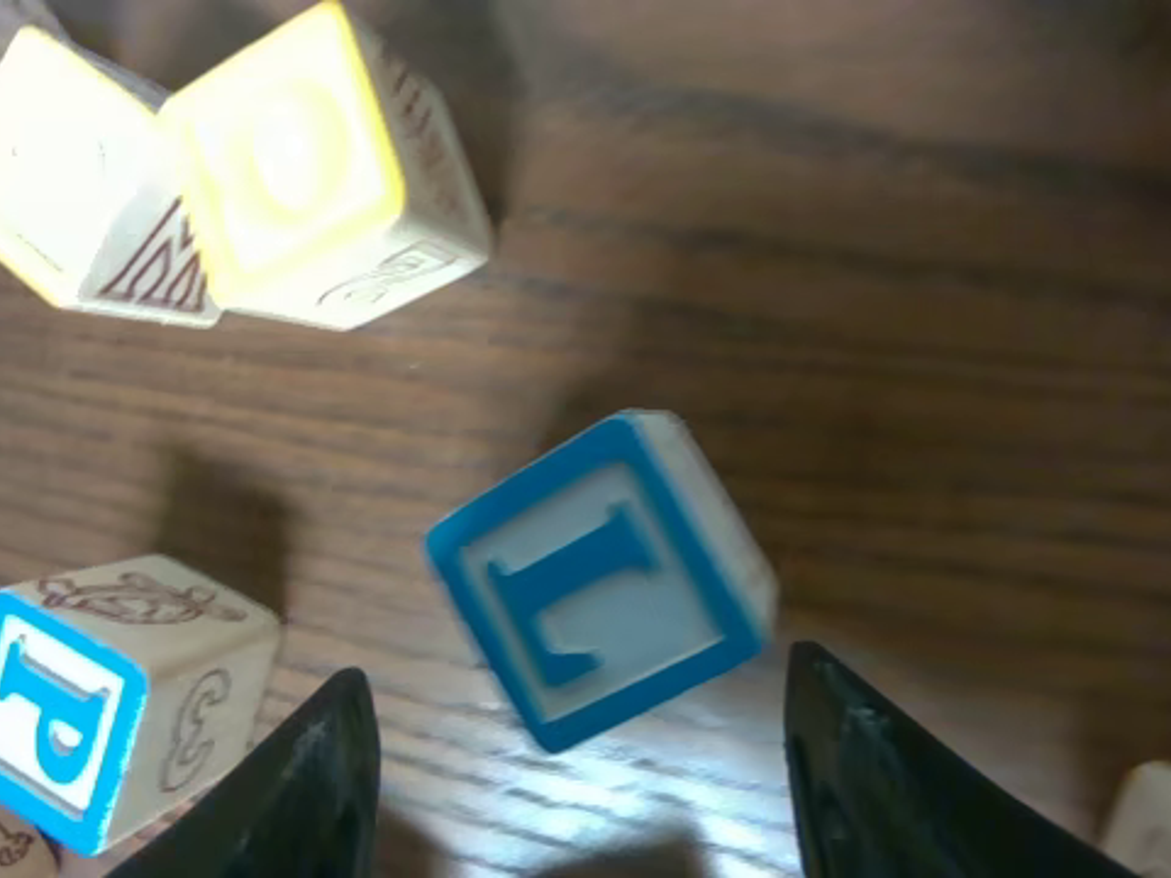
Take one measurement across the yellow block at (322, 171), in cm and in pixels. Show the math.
Actual size ≈ 3.9 cm
Edges: (194, 226), (447, 118)
Size in pixels = √((447 - 194)² + (226 - 118)²) = 275 px
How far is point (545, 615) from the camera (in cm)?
9.0
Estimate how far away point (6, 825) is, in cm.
14.7
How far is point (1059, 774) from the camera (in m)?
0.10
